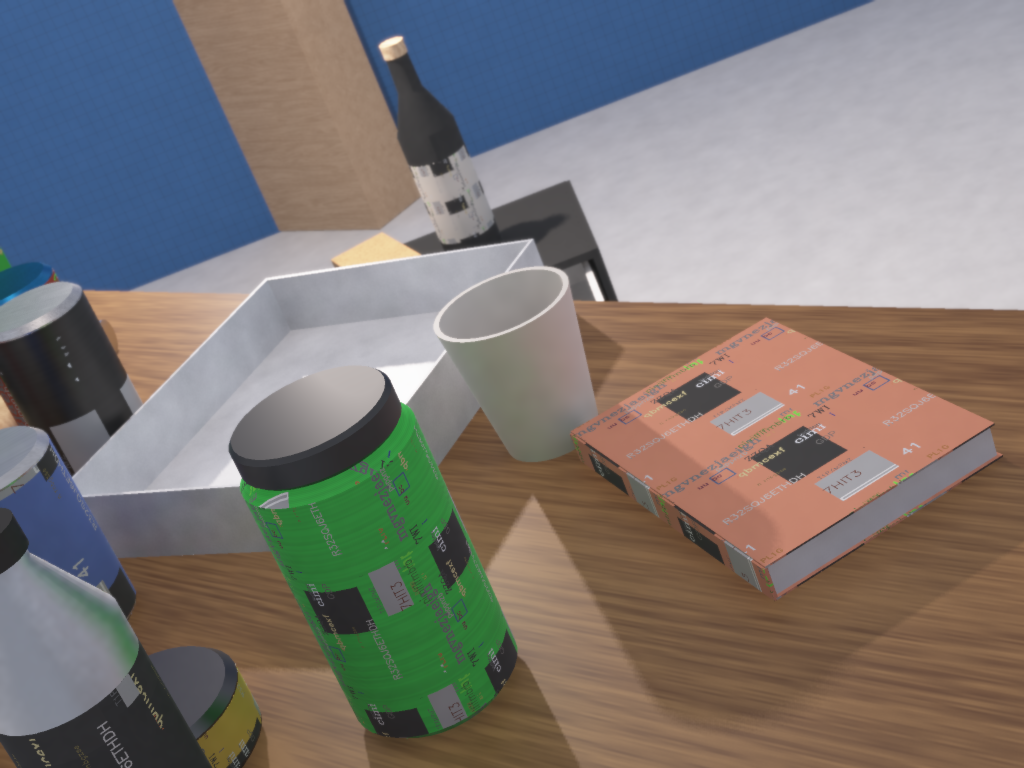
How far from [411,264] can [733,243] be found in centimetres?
198.7

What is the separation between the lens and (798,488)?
744mm

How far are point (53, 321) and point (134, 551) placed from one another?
0.14 meters

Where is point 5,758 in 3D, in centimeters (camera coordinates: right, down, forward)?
(-24.5, 18.1, 81.9)

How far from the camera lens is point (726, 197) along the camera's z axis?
318.4 cm

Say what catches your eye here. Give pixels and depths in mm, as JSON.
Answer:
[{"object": "book", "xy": [783, 453], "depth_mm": 772}, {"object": "can", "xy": [64, 371], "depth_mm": 989}]

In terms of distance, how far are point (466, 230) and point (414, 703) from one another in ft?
4.82

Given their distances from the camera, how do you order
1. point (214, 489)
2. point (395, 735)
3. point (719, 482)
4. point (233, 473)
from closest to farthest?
point (395, 735), point (719, 482), point (214, 489), point (233, 473)

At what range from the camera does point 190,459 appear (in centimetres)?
102.9

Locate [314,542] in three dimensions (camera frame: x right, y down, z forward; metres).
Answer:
(-0.077, 0.062, 0.664)

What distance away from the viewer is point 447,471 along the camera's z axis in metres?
0.91

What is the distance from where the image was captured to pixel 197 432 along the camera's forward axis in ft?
3.47

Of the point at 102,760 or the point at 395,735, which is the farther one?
the point at 395,735

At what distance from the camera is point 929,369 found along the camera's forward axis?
82.5cm

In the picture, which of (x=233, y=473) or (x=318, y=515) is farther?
(x=233, y=473)

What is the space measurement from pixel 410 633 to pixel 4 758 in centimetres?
25.7

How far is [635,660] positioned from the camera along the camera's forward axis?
71.0cm

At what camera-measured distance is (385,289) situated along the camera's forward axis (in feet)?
3.59
